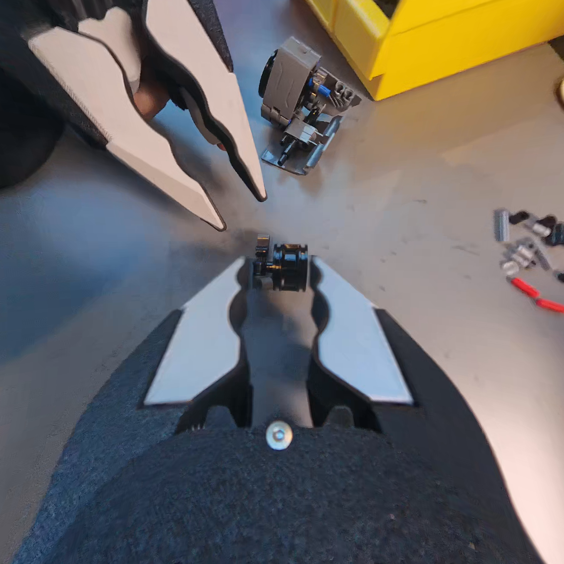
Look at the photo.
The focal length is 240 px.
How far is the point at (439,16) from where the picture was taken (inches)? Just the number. 6
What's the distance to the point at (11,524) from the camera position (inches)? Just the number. 5
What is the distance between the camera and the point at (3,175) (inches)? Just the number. 7
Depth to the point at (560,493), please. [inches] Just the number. 5
